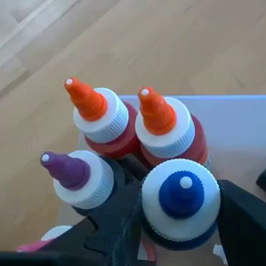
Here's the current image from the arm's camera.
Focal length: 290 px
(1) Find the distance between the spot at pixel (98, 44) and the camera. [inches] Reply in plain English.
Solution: The camera sees the spot at pixel (98, 44) at a depth of 12.5 inches.
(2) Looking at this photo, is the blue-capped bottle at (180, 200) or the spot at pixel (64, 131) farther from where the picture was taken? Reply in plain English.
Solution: Of the blue-capped bottle at (180, 200) and the spot at pixel (64, 131), the camera is farther from the spot at pixel (64, 131).
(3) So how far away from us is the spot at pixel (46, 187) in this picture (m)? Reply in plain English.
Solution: Relative to the camera, the spot at pixel (46, 187) sits at a depth of 0.262 metres.
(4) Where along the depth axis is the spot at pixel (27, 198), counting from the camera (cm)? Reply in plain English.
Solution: The spot at pixel (27, 198) has a depth from the camera of 26.5 centimetres.
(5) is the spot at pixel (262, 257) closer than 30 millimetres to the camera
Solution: no
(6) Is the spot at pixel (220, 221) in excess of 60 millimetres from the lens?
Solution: yes
